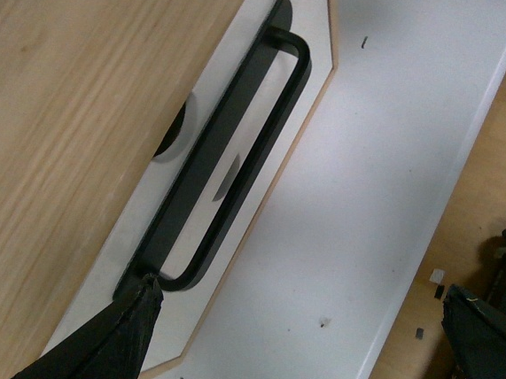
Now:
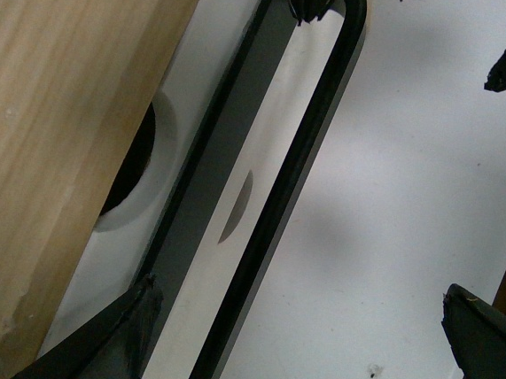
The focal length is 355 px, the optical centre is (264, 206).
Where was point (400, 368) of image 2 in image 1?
[344, 320]
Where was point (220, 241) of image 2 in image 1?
[214, 200]
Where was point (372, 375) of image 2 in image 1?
[322, 325]
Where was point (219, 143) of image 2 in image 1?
[220, 127]
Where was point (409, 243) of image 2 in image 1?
[357, 226]
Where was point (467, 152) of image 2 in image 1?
[403, 161]
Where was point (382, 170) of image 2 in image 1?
[340, 171]
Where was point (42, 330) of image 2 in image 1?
[121, 208]
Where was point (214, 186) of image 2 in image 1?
[215, 154]
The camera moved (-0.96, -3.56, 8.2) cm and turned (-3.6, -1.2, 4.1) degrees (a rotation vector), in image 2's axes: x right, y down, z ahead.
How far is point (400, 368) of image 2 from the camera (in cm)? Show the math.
Match in image 1: (344, 320)
Lens distortion: small
Corrected for the turn = (344, 320) rotated by (3.6, 1.2, -4.1) degrees = (357, 290)
Shift in y = 290 - 368 = -78 px
Pixels from centre = 290 - 206 = 84 px
Depth = (focal length · move down - pixels from centre · move ahead) / shift = (355 · (-3.56) - 84 · 8.2) / (-78) = (-1263.8 - 688.8) / (-78) = -1952.6 / (-78) = 25.0 cm
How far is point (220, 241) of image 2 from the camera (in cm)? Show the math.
Match in image 1: (214, 200)
Lens distortion: small
Corrected for the turn = (214, 200) rotated by (3.6, 1.2, -4.1) degrees = (220, 181)
Shift in y = 181 - 241 = -60 px
Pixels from centre = 181 - 206 = -25 px
Depth = (focal length · move down - pixels from centre · move ahead) / shift = (355 · (-3.56) - (-25) · 8.2) / (-60) = (-1263.8 - (-205)) / (-60) = -1058.8 / (-60) = 17.6 cm
